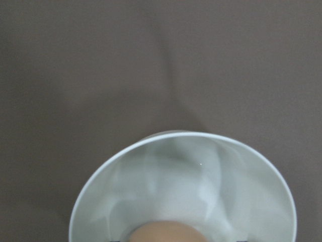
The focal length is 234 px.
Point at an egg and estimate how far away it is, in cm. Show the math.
Pixel: (165, 234)
Opposite edges: (134, 231), (197, 231)
Apparent size = 197 − 134 = 63 px
Actual size ≈ 4.2 cm
Distance = focal length × actual size / apparent size = 234 × 4.2 / 63 = 15.6 cm
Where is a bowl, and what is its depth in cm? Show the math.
Pixel: (100, 176)
Opposite edges: (83, 186), (288, 186)
Apparent size = 288 − 83 = 205 px
Actual size ≈ 12.0 cm
Distance = focal length × actual size / apparent size = 234 × 12.0 / 205 = 13.7 cm
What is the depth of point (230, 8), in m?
0.141
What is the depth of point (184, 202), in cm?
16.5
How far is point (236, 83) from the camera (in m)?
0.151
